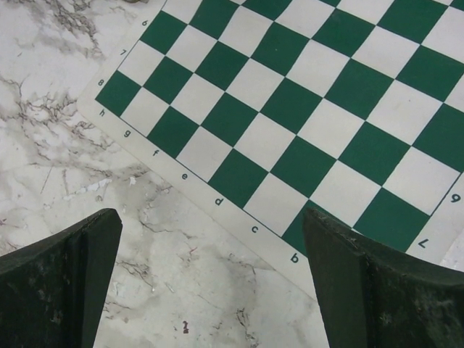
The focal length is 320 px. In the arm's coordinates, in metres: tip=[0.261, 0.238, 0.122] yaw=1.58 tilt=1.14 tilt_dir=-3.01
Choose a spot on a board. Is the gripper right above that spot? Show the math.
Board: at (337, 106)
Going straight down, the gripper lands at: (249, 232)
Error right in the picture ~ 0.074 m
Error up in the picture ~ 0.095 m
Picture right, in the arm's axes = (cos(yaw), sin(yaw)) = (cos(1.58), sin(1.58)) = (-0.009, 1.000)
Picture up, in the arm's axes = (-sin(yaw), cos(yaw)) = (-1.000, -0.009)
Move = error right * picture right + error up * picture up = 0.074 * (-0.009, 1.000) + 0.095 * (-1.000, -0.009) = (-0.096, 0.073) m
New position = tip + move = (0.261, 0.238) + (-0.096, 0.073) = (0.165, 0.311) m
Length of the move = sqrt((-0.096)**2 + 0.073**2) = 0.121 m
Lined up (within 0.02 m)? 0.121 >= 0.02, so no
